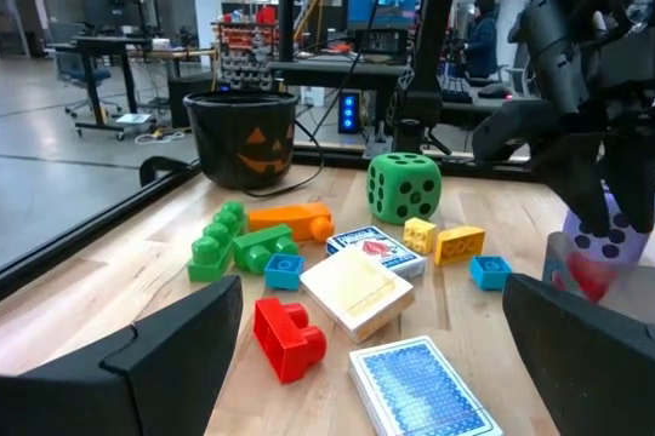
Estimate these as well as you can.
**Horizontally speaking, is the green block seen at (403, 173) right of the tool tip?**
yes

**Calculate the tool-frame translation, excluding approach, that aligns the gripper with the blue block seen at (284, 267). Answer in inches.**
The alignment correction needed for the blue block seen at (284, 267) in the gripper's frame is 2.7 in left and 4.8 in down.

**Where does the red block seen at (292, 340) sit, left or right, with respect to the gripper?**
Left!

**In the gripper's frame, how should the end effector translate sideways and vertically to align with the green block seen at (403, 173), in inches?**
The sideways and vertical offset from the gripper's axis to the green block seen at (403, 173) is 2.6 in right and 2.3 in down.

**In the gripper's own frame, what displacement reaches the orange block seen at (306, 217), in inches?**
Move 2.1 in left, 4.1 in down and 14.0 in forward.

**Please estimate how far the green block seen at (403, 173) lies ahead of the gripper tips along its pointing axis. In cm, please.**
That'd be 39.1 cm.

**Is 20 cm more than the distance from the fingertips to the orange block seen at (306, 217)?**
no

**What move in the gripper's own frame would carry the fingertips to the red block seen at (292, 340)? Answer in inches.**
In the end effector's own frame, reaching the red block seen at (292, 340) takes a move of 1.8 in left, 4.9 in down and 5.6 in forward.

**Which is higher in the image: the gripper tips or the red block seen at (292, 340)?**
In the image, the gripper tips appear higher than the red block seen at (292, 340).

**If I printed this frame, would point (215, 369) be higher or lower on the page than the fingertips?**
Point (215, 369) is lower in the frame.

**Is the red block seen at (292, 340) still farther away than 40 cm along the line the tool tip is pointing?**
no

